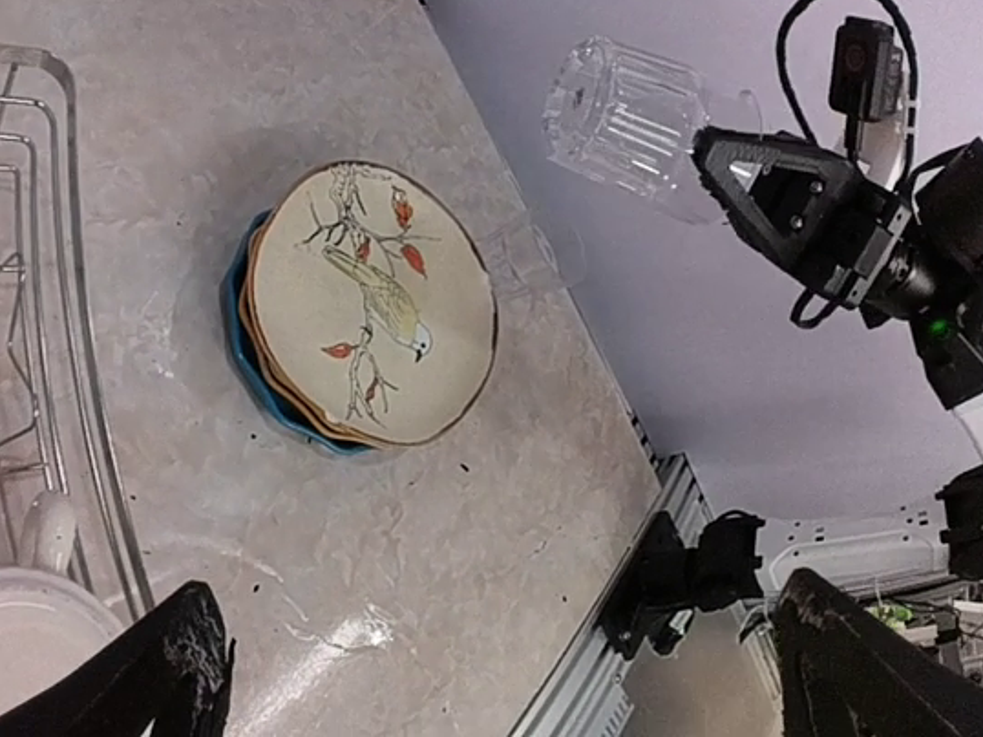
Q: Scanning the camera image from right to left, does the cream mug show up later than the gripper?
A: yes
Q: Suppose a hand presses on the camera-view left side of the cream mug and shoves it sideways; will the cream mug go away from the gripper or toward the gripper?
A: toward the gripper
